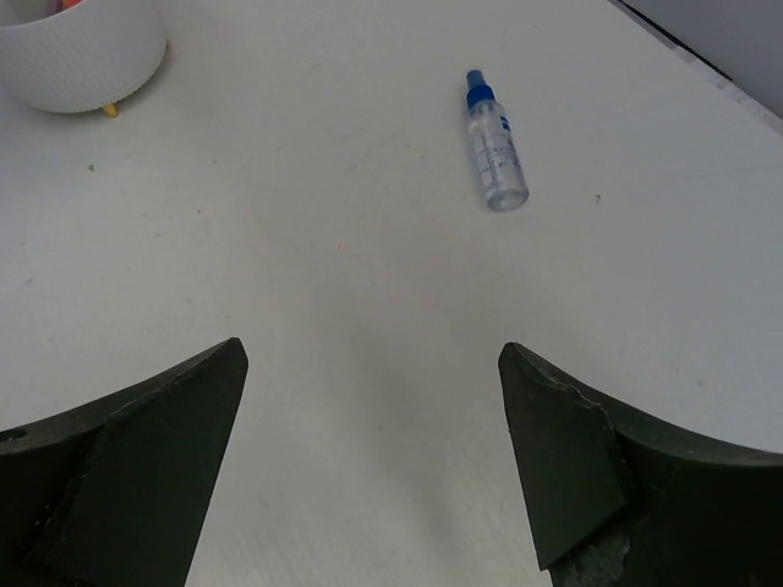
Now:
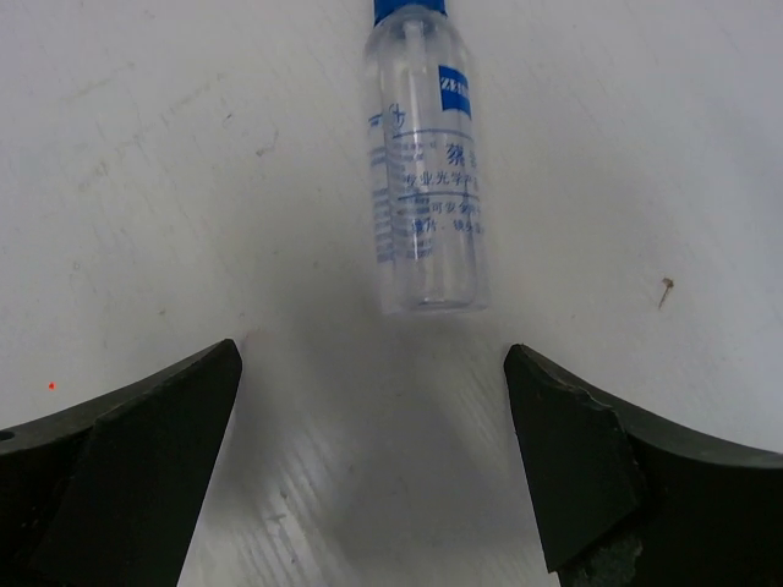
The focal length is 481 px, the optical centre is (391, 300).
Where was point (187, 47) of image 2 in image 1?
[385, 122]
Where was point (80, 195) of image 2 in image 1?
[345, 175]
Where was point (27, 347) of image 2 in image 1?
[327, 232]
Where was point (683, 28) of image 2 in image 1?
[584, 110]
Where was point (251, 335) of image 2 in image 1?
[426, 222]
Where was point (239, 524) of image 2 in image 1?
[430, 292]
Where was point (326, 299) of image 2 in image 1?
[456, 207]
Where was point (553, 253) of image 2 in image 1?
[547, 187]
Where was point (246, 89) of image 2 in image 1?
[412, 136]
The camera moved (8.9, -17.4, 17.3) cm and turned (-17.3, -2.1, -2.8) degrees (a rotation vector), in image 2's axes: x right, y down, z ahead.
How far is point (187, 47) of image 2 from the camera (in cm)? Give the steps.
In image 1: (385, 122)
Lens distortion: small
With the camera's turn undone = (385, 122) rotated by (17.3, 2.1, 2.8) degrees = (418, -70)
Parallax in x = 418 - 187 = 231 px
Pixels from centre = 418 - 391 = 27 px
Depth = (focal length · move right - pixels from centre · move ahead) / parallax = (481 · 8.9 - 27 · 17.3) / 231 = (4280.9 - 467.1) / 231 = 3813.8 / 231 = 16.5 cm
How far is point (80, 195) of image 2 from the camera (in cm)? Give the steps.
In image 1: (345, 175)
Lens distortion: small
With the camera's turn undone = (345, 175) rotated by (17.3, 2.1, 2.8) degrees = (369, 0)
Parallax in x = 369 - 80 = 289 px
Pixels from centre = 369 - 391 = -22 px
Depth = (focal length · move right - pixels from centre · move ahead) / parallax = (481 · 8.9 - (-22) · 17.3) / 289 = (4280.9 - (-380.6)) / 289 = 4661.5 / 289 = 16.1 cm
